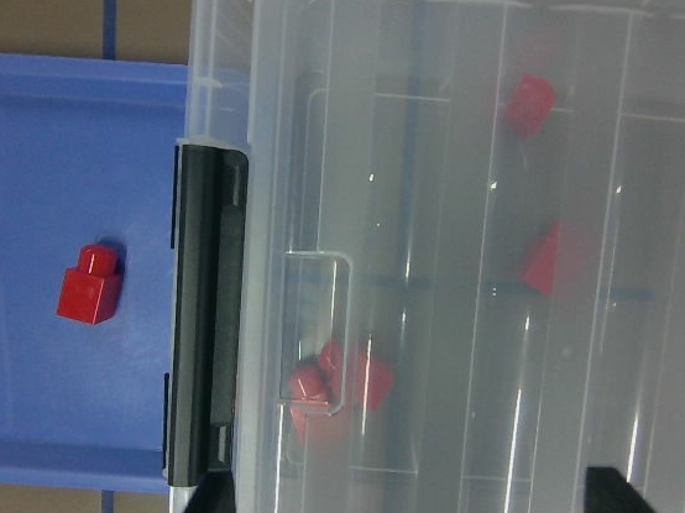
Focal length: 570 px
Q: Work out how far the red block at (90,286) is from the camera's viewpoint. A rough figure will do.
A: ~44 cm.
Q: Sanity check: how long is the red block at (90,286) really? A rough figure will do.
A: ~6 cm.
